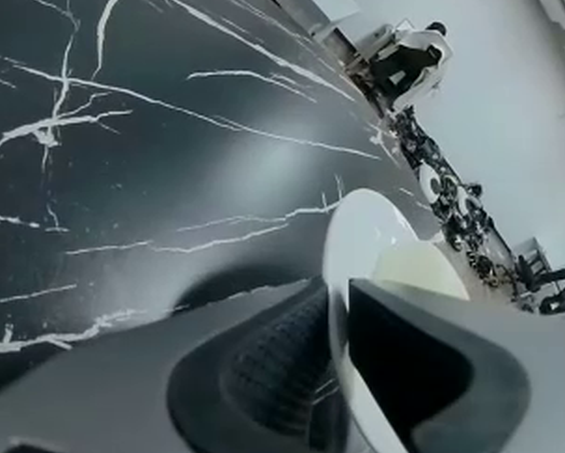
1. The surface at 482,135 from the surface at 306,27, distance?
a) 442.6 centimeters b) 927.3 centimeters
a
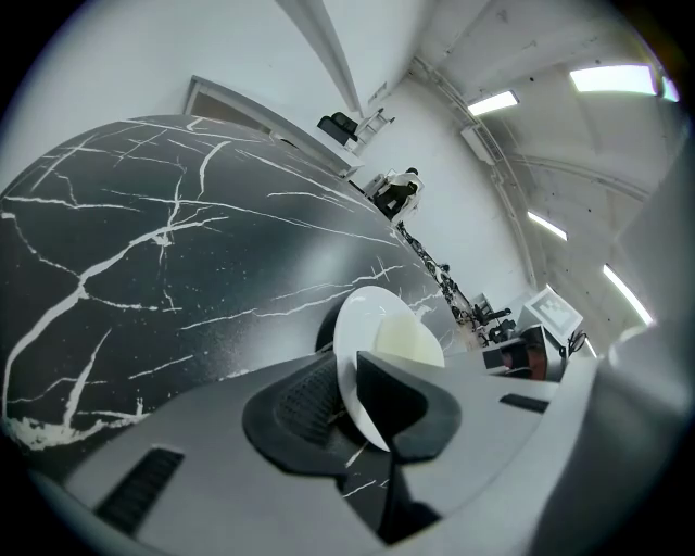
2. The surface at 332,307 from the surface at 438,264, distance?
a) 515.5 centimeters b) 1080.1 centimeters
a
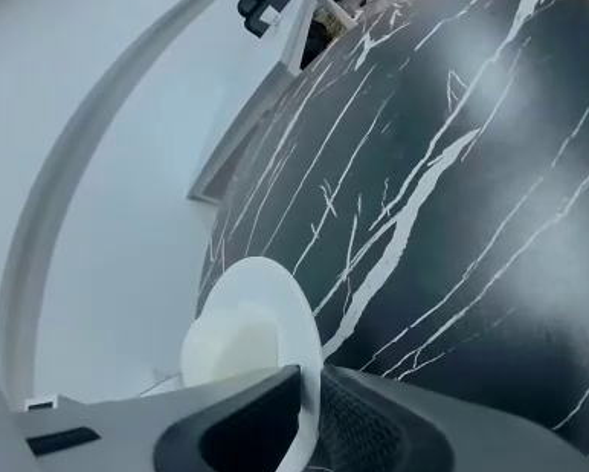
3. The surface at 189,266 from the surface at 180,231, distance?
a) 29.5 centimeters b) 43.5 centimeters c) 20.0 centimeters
c
